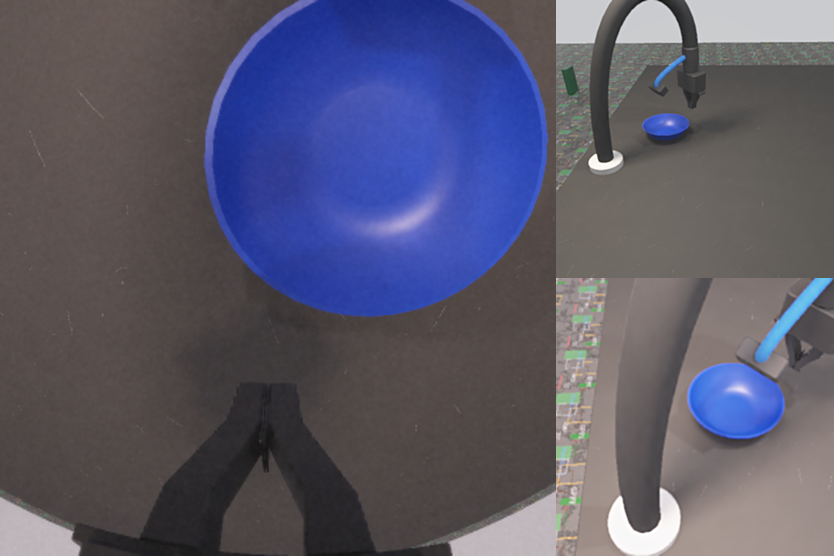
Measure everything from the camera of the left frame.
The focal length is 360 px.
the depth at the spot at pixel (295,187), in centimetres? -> 17.2 centimetres
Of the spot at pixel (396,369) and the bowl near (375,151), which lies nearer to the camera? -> the bowl near (375,151)
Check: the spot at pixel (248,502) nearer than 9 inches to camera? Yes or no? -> no
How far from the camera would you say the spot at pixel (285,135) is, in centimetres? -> 15.6 centimetres
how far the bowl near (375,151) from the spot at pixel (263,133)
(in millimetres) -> 56 millimetres
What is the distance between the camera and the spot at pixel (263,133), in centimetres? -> 14.9 centimetres
